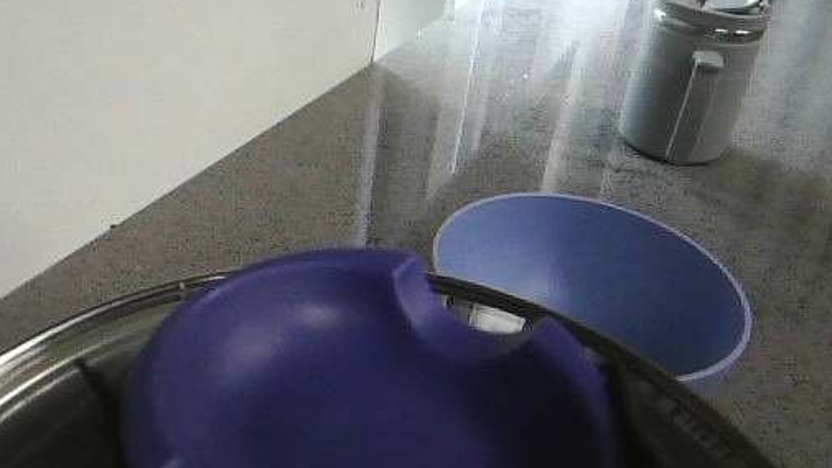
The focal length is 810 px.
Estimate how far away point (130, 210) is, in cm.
49.7
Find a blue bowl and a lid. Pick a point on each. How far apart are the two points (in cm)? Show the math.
Blue bowl: pixel (600, 262), depth ≈ 45.1 cm
Lid: pixel (702, 5), depth ≈ 62.0 cm
Difference in the image plane ≈ 21.6 cm
Depth difference = 62.0 − 45.1 = 16.9 cm
Total distance = √(difference in the image plane² + depth difference²) = √(21.6² + 16.9²) = 27.4 cm
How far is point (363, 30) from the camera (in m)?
0.711
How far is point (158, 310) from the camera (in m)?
0.187
